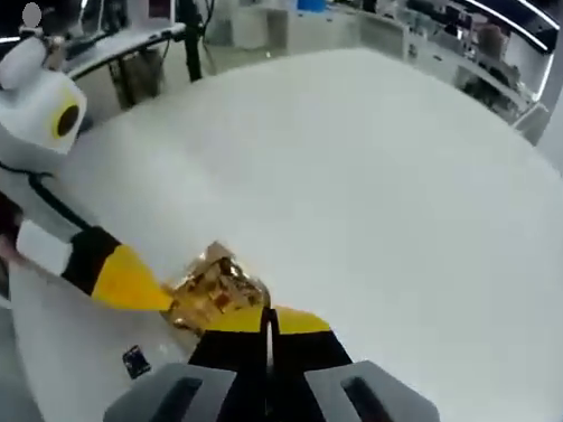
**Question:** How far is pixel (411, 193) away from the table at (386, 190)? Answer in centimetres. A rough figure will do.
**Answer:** 3

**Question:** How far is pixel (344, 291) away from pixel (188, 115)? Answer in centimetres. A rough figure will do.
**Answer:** 33

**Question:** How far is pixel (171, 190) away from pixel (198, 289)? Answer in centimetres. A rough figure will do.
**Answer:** 14

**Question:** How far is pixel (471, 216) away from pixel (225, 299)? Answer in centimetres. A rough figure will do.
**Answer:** 29

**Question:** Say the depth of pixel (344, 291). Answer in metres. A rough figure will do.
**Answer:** 0.18

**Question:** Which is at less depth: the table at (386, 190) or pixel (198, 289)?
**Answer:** pixel (198, 289)

